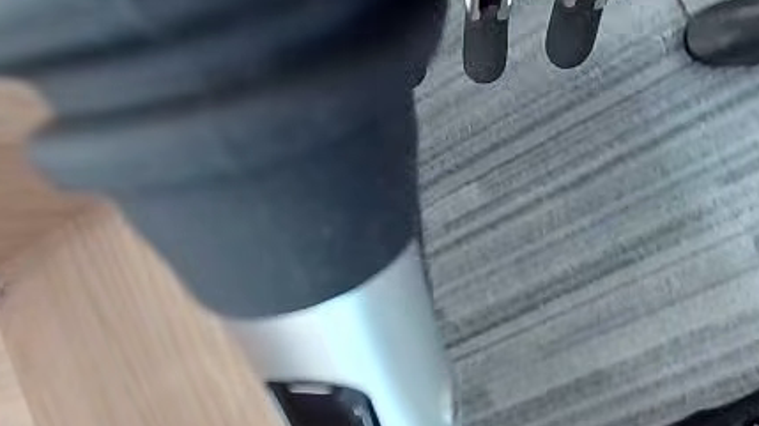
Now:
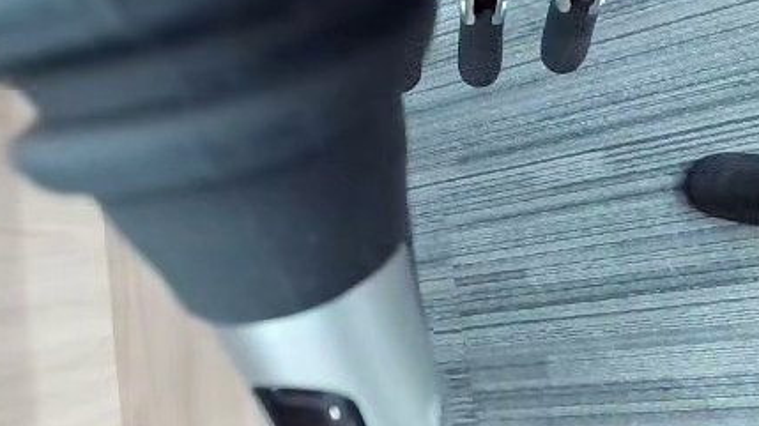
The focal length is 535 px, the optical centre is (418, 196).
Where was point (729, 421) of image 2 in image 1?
[662, 395]
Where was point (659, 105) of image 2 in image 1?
[514, 124]
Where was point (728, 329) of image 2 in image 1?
[635, 310]
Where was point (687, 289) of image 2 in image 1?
[588, 284]
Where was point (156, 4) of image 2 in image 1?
on the gripper
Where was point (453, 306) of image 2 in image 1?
hidden
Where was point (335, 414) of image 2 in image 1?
on the gripper
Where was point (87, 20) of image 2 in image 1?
on the gripper
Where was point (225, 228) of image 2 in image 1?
on the gripper
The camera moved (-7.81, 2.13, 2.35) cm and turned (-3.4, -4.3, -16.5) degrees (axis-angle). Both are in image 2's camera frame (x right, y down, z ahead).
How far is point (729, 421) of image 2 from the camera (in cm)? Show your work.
Match in image 1: (662, 395)
Lens distortion: small
With the camera's turn undone = (662, 395) rotated by (3.4, 4.3, 16.5) degrees = (641, 433)
Disparity in x = 641 - 729 = -88 px
Pixels from centre = 641 - 418 = 223 px
Depth = (focal length * move right - pixels from centre * move ahead) / disparity = (535 * (-7.81) - 223 * 2.35) / (-88) = (-4178.35 - 524.05) / (-88) = -4702.4 / (-88) = 53.4 cm
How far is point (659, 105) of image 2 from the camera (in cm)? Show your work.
Match in image 1: (514, 124)
Lens distortion: small
With the camera's turn undone = (514, 124) rotated by (3.4, 4.3, 16.5) degrees = (578, 127)
Disparity in x = 578 - 659 = -81 px
Pixels from centre = 578 - 418 = 160 px
Depth = (focal length * move right - pixels from centre * move ahead) / disparity = (535 * (-7.81) - 160 * 2.35) / (-81) = (-4178.35 - 376) / (-81) = -4554.35 / (-81) = 56.2 cm
